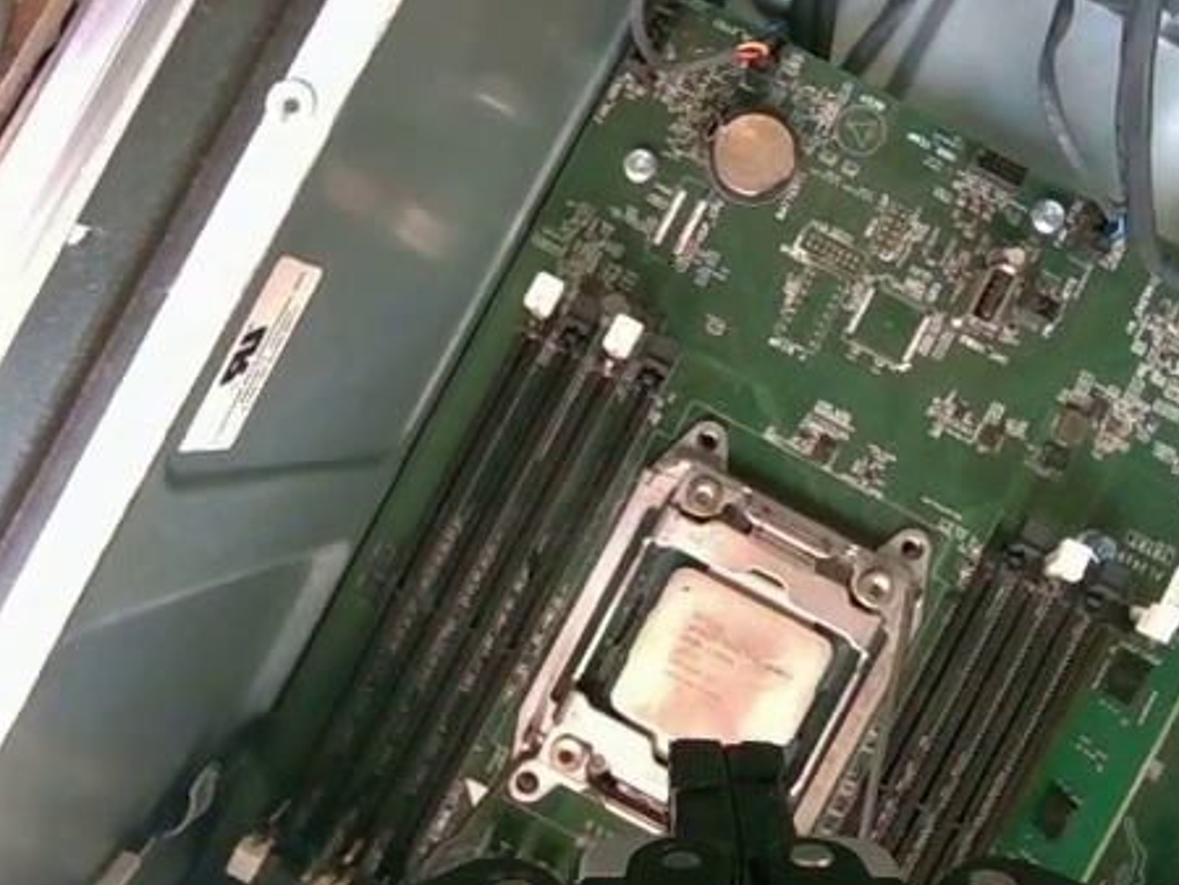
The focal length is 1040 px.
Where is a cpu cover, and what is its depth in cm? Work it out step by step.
Location: (774, 524)
Endpoints: (580, 594), (863, 742)
Span in pixels = √((863 − 580)² + (742 − 594)²) = 319 px
Real span ≈ 7.7 cm
Distance from the camera = focal length × real span / span in pixels = 1040 × 7.7 / 319 = 25.1 cm
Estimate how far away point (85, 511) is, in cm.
10.6
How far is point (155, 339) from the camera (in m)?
0.106
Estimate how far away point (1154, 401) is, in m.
0.253
